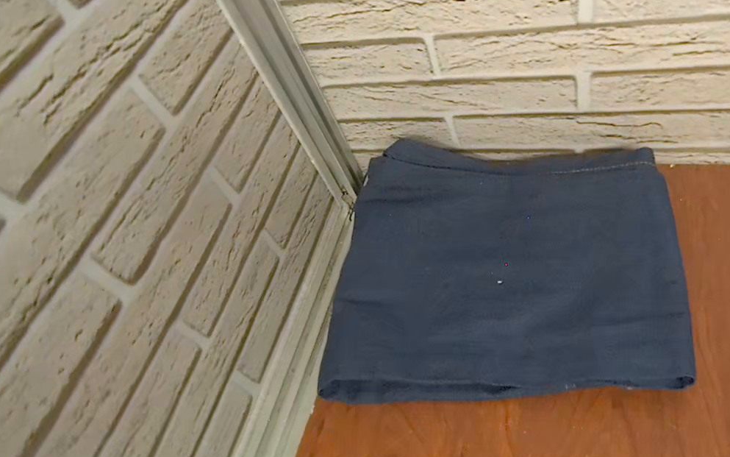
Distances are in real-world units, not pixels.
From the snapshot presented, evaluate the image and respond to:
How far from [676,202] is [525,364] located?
0.23 metres

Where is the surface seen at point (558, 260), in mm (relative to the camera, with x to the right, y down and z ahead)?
(182, 29, 438)

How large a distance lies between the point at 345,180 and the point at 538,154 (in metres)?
0.24

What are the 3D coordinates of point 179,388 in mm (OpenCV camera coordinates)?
(-145, 123, 468)

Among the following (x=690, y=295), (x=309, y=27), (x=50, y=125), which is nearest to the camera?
(x=50, y=125)

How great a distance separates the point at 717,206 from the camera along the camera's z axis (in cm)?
42.7

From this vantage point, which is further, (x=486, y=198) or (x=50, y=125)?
(x=486, y=198)

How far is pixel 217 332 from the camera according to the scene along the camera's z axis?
1.657ft

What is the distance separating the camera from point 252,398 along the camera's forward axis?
550 millimetres

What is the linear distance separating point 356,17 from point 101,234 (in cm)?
27.3

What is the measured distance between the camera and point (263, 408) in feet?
1.85

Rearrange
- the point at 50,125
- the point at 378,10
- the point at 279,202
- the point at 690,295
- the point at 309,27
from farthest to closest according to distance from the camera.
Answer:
1. the point at 279,202
2. the point at 309,27
3. the point at 378,10
4. the point at 690,295
5. the point at 50,125

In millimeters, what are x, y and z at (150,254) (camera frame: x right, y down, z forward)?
(-156, 18, 435)

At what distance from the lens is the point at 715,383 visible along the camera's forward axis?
351mm

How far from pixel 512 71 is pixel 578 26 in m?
0.08

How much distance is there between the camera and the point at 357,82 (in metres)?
0.56

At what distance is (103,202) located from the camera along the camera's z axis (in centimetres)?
39.7

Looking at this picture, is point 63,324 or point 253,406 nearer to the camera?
point 63,324

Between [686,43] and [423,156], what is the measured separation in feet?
0.92

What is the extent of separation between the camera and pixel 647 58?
0.41 metres

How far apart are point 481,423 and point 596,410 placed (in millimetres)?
97

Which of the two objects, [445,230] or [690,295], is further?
[445,230]

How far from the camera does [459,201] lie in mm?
507
